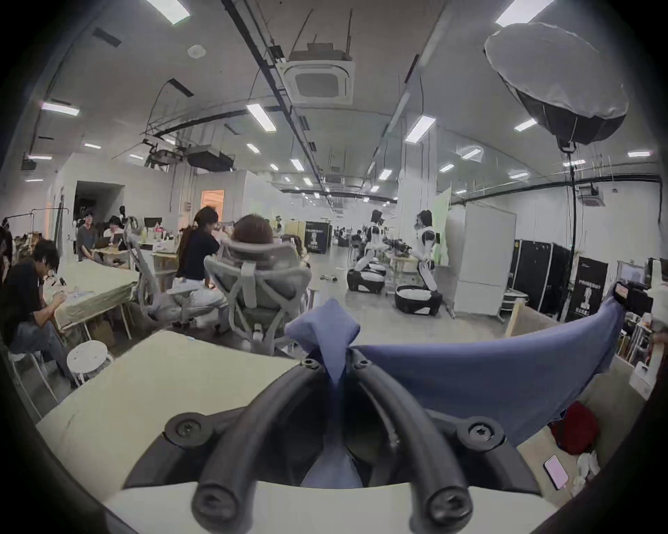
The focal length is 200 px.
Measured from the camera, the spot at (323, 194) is 6.96 m away.
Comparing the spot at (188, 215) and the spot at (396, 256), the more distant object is the spot at (188, 215).
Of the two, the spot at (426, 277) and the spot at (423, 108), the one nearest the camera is the spot at (426, 277).
